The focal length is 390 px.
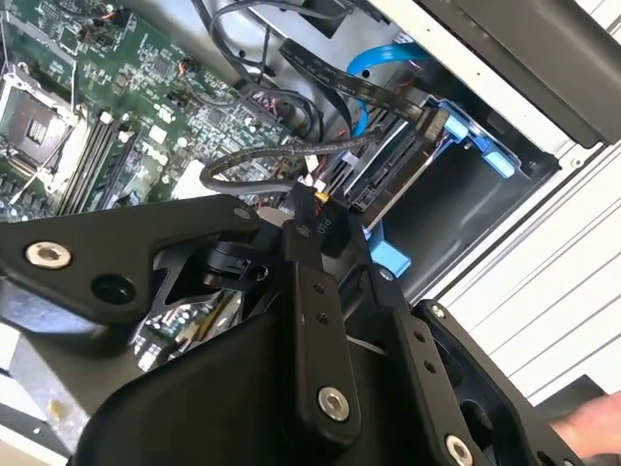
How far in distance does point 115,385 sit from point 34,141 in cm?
38.2

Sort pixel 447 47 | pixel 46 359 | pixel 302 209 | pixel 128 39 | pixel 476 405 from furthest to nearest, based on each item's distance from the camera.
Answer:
pixel 128 39
pixel 447 47
pixel 302 209
pixel 476 405
pixel 46 359

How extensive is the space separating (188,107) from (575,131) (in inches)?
11.02

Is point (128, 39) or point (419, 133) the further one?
point (128, 39)

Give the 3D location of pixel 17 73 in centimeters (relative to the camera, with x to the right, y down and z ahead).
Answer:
(-25.1, -13.6, 32.8)

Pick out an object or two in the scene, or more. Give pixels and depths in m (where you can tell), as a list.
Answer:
- flat black cable (349, 82)
- disk (388, 185): 0.203 m
- blue cable (377, 60)

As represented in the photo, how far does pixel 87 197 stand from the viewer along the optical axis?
1.114 feet

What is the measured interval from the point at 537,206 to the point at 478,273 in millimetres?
218

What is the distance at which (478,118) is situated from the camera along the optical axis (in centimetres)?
18.4

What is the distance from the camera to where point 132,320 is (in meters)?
0.067

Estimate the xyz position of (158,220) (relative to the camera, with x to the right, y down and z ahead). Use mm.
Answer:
(-36, -2, 91)

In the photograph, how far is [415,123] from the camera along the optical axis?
0.530 feet

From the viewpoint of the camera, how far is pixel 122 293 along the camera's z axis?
2.87 inches

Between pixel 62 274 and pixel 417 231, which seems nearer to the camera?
pixel 62 274

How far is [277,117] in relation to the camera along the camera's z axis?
32.1cm

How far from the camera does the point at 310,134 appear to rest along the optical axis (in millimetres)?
328

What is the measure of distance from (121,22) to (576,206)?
418mm

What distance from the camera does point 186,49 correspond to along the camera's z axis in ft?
1.044
